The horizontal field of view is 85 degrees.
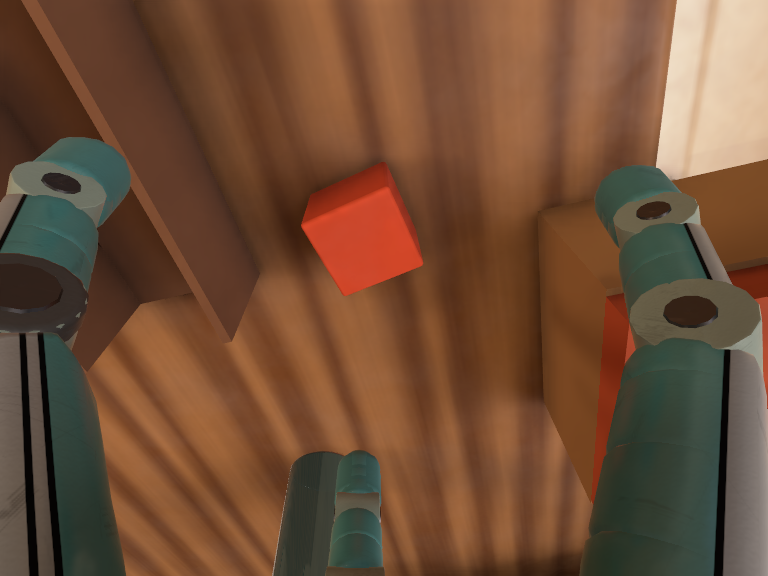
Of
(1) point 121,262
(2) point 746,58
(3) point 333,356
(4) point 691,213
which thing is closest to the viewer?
(4) point 691,213

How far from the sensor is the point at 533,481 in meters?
0.42

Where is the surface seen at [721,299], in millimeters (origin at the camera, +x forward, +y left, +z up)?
(67, -55, -2)

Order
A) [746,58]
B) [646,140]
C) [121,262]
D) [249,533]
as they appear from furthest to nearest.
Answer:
[746,58], [249,533], [121,262], [646,140]

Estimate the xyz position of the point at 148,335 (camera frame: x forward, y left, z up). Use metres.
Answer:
(0.305, 0.172, -0.035)

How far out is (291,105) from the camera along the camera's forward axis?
0.735ft

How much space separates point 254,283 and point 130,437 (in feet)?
0.71

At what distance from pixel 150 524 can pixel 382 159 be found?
1.495ft

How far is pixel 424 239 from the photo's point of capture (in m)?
0.27

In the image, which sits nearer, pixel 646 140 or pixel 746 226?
pixel 746 226

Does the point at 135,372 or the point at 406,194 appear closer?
the point at 406,194

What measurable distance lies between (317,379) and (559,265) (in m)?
0.20

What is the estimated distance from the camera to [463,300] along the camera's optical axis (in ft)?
0.98

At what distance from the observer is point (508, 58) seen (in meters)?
0.21

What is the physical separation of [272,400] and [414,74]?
10.46 inches

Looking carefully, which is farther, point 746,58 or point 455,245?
point 746,58

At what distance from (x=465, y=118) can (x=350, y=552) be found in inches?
8.29

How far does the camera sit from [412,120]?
0.756 feet

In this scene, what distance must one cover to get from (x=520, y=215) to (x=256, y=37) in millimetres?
178

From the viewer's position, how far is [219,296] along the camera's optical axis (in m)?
0.22

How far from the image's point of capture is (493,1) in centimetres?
20.2

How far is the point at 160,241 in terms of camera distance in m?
0.26

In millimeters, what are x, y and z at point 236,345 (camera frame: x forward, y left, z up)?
(313, 111, -43)
